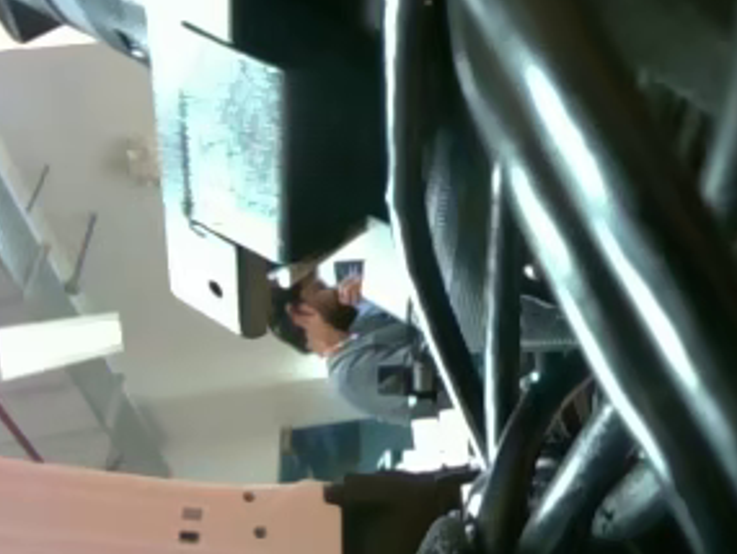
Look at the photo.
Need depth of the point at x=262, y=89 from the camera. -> Approximately 3.7 in.
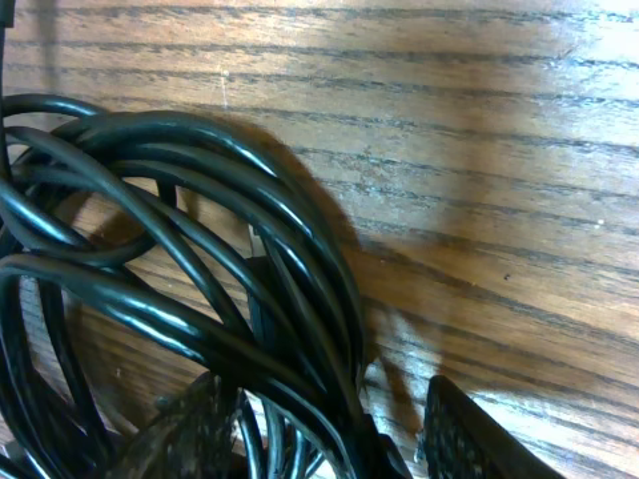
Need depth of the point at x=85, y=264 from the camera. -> Approximately 3.5 in.
